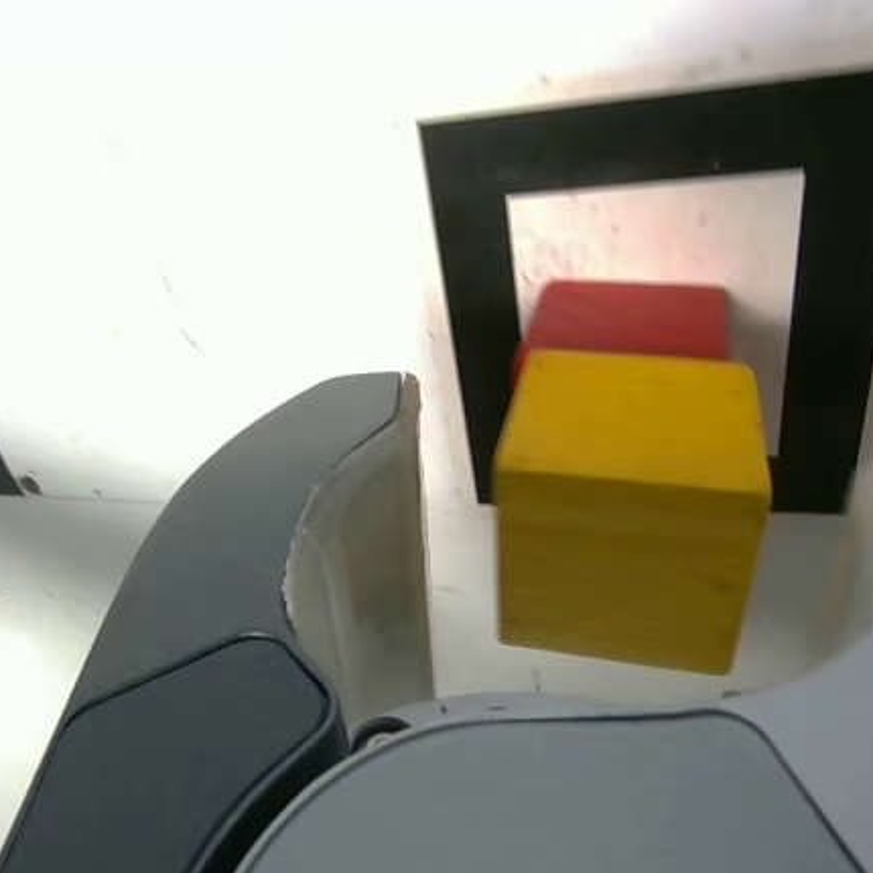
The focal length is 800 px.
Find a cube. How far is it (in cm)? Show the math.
Position in the image: (603, 317)
Opposite edges: (528, 330), (725, 311)
Size in pixels = √((725 - 528)² + (330 - 311)²) = 198 px
Real size ≈ 4.2 cm
Depth = focal length × real size / size in pixels = 800 × 4.2 / 198 = 17.0 cm
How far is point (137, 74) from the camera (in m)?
0.185
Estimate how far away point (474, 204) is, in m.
0.182
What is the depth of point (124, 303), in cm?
22.5
